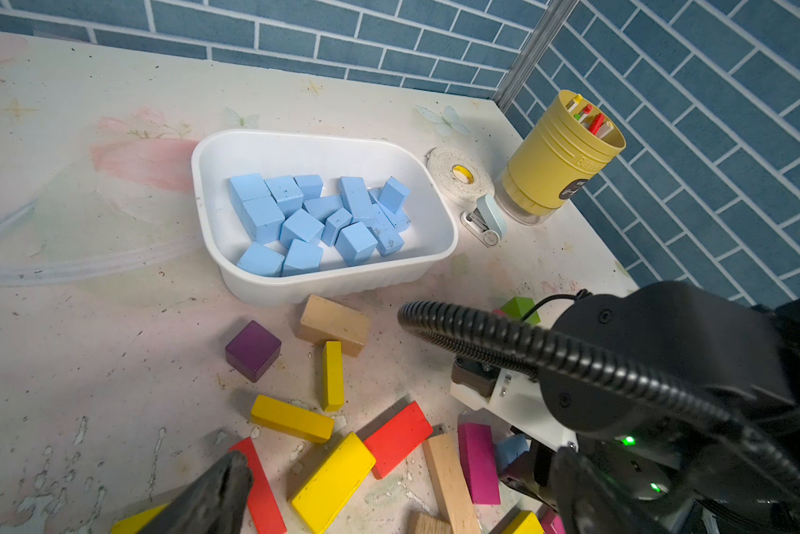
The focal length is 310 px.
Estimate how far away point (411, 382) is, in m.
0.304
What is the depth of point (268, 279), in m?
0.235
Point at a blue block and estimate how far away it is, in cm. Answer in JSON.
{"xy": [262, 262], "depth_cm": 27.6}
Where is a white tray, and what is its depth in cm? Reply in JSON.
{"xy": [234, 152], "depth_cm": 29.8}
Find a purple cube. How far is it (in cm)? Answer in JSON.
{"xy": [253, 349], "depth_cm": 23.8}
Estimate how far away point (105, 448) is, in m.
0.201
